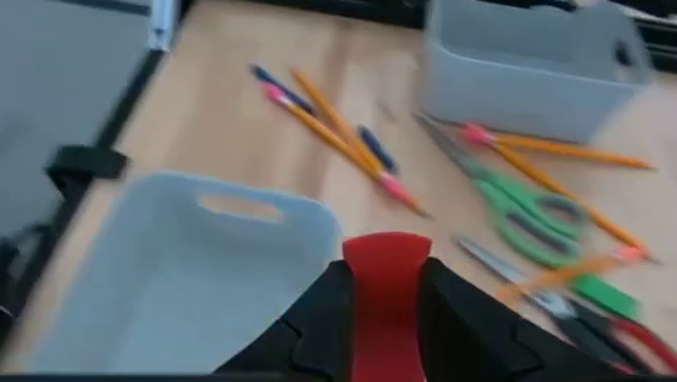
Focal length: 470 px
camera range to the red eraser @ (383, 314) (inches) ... 4.0
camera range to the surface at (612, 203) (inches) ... 16.4
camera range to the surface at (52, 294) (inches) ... 12.5
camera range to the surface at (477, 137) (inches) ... 17.3
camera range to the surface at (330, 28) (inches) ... 20.7
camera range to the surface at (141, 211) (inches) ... 11.8
